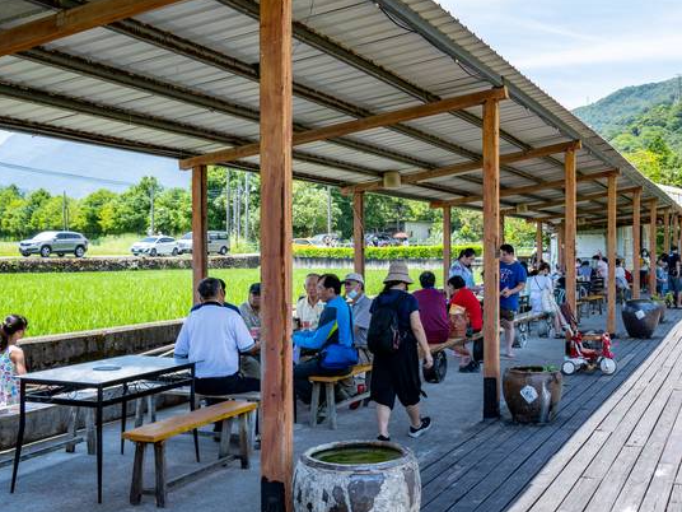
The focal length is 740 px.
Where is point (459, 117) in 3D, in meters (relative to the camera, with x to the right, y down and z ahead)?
(1.30, -1.50, 7.96)

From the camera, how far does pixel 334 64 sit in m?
5.93

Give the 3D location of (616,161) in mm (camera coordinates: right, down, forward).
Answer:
(4134, -1430, 10685)

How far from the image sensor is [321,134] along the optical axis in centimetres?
796

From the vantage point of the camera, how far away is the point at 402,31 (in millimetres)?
5217

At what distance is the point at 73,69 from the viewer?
5607 millimetres

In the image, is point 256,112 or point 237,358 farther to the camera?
point 256,112

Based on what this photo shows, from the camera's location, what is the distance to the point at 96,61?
18.6ft

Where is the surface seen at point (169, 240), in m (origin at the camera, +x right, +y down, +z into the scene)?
(-11.23, -1.07, 51.77)

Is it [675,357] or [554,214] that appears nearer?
[675,357]

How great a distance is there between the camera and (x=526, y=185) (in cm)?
1456

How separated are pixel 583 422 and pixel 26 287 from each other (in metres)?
13.7

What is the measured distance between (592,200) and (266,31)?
1704 centimetres

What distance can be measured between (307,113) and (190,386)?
3.19 metres

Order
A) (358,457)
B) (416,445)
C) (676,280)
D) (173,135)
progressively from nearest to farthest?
1. (358,457)
2. (416,445)
3. (173,135)
4. (676,280)

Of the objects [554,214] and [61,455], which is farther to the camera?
[554,214]

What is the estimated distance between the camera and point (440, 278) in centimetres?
3085

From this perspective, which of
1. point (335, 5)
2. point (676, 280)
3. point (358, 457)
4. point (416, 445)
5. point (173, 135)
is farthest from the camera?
point (676, 280)

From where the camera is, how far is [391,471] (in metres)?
3.24

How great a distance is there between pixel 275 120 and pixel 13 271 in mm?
26726

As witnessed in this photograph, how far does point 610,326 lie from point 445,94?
643 cm

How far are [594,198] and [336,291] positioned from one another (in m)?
13.9

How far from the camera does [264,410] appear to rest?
379 centimetres
